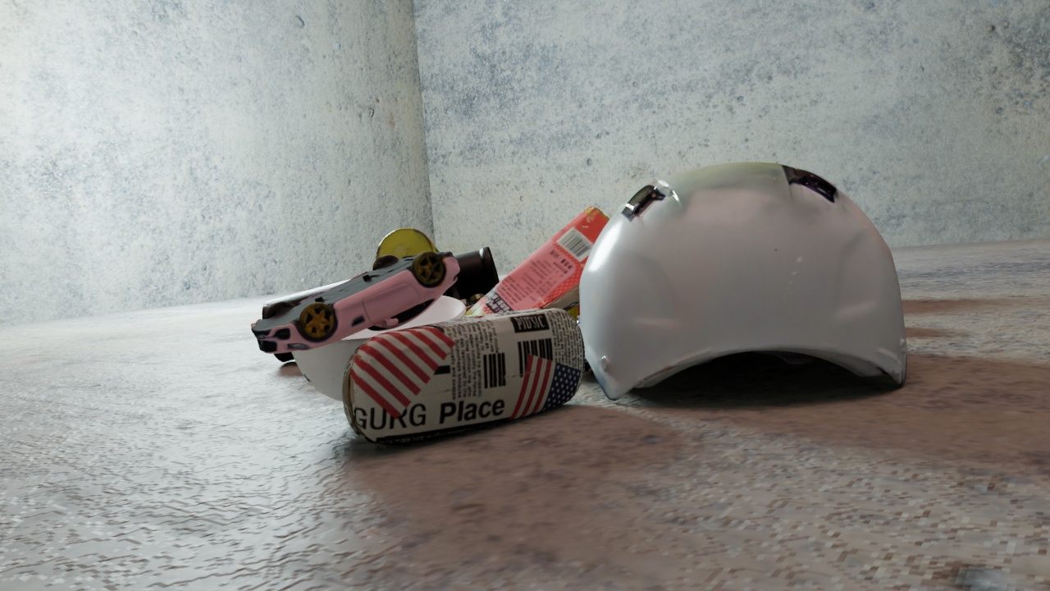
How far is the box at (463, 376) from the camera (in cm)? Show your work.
Edges: (342, 396), (584, 353)
Real size across the view ≈ 14.3 cm
Size in pixels = sqrt((584 - 342)^2 + (396 - 353)^2) = 246 px
Focal length ≈ 750 px
Distance = focal length * real size / size in pixels = 750 * 14.3 / 246 = 43.6 cm
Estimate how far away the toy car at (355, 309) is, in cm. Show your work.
Edges: (257, 342), (460, 270)
Real size across the view ≈ 12.0 cm
Size in pixels = sqrt((460 - 257)^2 + (342 - 270)^2) = 215 px
Distance = focal length * real size / size in pixels = 750 * 12.0 / 215 = 41.9 cm
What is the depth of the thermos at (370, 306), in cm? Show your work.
Edges: (256, 340), (493, 261)
Real size across the view ≈ 26.5 cm
Size in pixels = sqrt((493 - 256)^2 + (340 - 261)^2) = 250 px
Distance = focal length * real size / size in pixels = 750 * 26.5 / 250 = 79.5 cm
